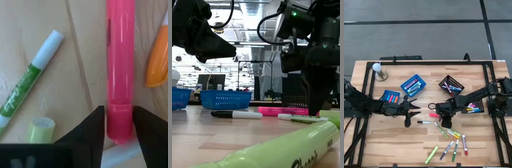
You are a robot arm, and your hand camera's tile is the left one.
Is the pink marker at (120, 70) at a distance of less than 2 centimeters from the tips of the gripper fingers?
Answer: nope
